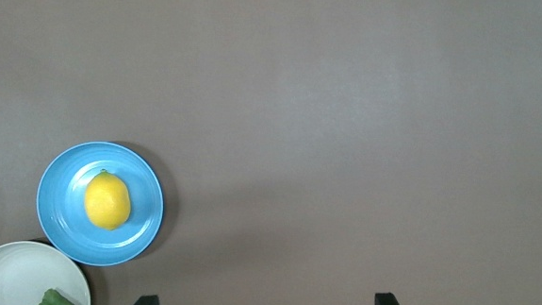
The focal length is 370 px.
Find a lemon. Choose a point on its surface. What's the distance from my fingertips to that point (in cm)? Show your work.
Where the fingertips would meet: at (268, 298), depth ≈ 16.4 cm
Lemon: at (107, 201), depth ≈ 53.1 cm
Ahead = object depth - fingertip depth = 53.1 - 16.4 = 36.7 cm
Right of the fingertips ≈ -26.0 cm
Down from the fingertips ≈ -0.8 cm
Total distance = sqrt(ahead^2 + right^2 + down^2) = sqrt(36.7^2 + (-26.0)^2 + (-0.8)^2) = 45.0 cm
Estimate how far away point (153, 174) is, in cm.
56.6
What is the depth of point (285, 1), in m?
0.580
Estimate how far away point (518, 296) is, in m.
0.616
